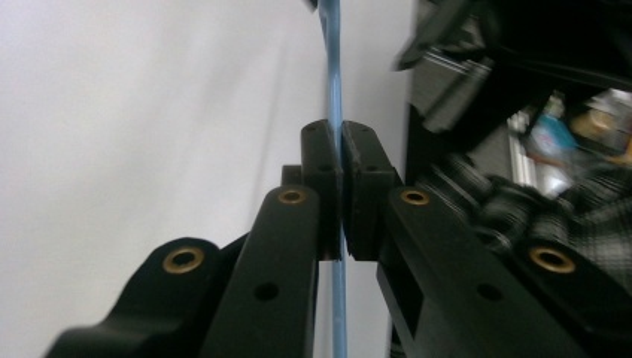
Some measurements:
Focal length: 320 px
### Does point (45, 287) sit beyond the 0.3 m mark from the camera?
no

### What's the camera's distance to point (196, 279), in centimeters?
roughly 5.9 cm

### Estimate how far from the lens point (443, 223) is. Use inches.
roughly 2.8 in

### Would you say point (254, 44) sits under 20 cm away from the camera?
no

